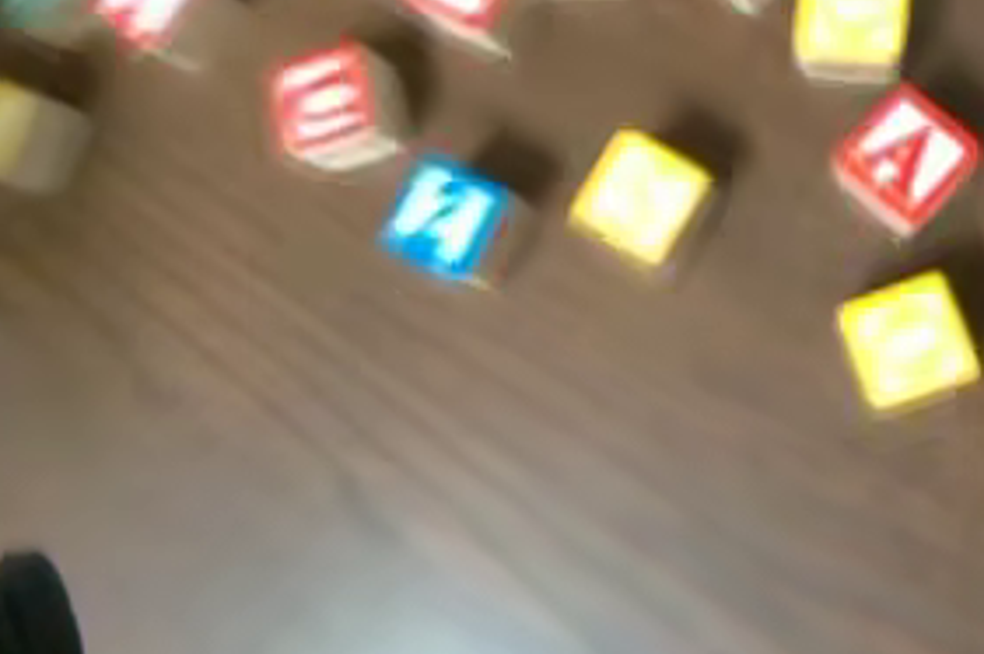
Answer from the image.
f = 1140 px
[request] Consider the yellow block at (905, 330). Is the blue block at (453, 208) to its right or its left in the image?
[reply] Left.
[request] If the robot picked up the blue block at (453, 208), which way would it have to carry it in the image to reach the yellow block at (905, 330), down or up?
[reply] Down.
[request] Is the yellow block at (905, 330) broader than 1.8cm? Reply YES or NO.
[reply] YES.
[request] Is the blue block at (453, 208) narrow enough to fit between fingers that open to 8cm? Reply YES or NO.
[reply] YES.
